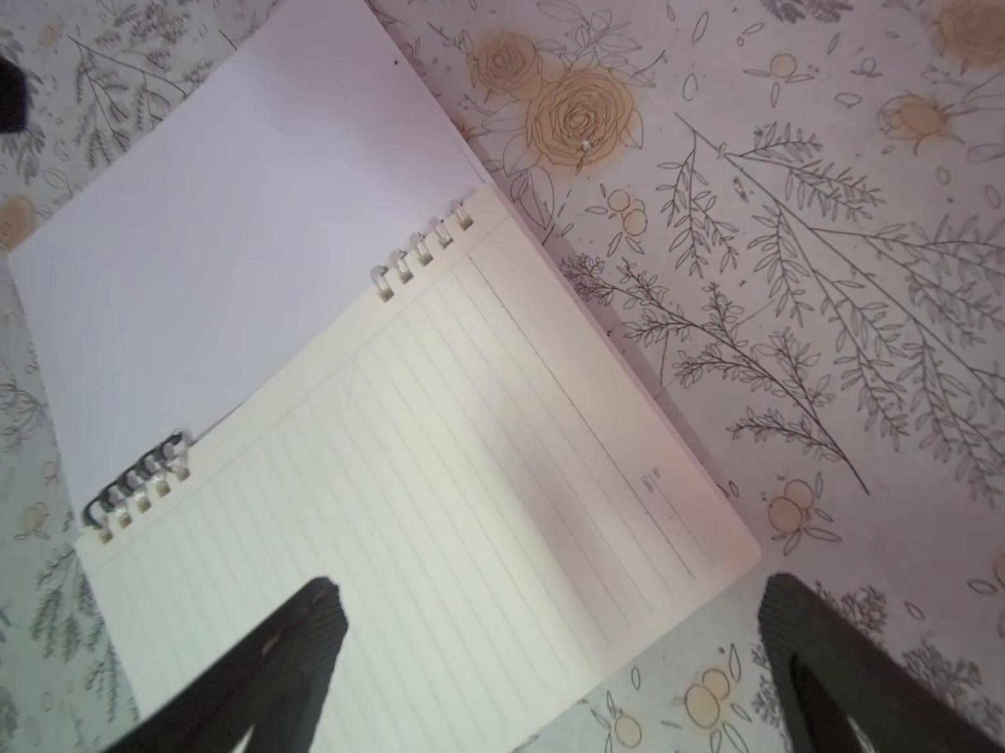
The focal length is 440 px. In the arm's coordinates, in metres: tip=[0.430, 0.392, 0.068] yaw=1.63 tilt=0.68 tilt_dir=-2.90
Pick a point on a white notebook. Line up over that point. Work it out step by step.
White notebook: pixel (459, 463)
Spot straight below the gripper: (574, 551)
Offset right in the image ≈ -0.042 m
Offset up in the image ≈ 0.027 m
Image right, in the arm's axes = (cos(yaw), sin(yaw)) = (cos(1.63), sin(1.63)) = (-0.059, 0.998)
Image up, in the arm's axes = (-sin(yaw), cos(yaw)) = (-0.998, -0.059)
Move = offset right × image right + offset up × image up = -0.042 × (-0.059, 0.998) + 0.027 × (-0.998, -0.059) = (-0.024, -0.044) m
Target = tip + move = (0.430, 0.392) + (-0.024, -0.044) = (0.406, 0.348) m
Length of the move = √((-0.024)² + (-0.044)²) = 0.050 m
Lined up to begin with (within 0.02 m)? 0.050 ≥ 0.02, so no
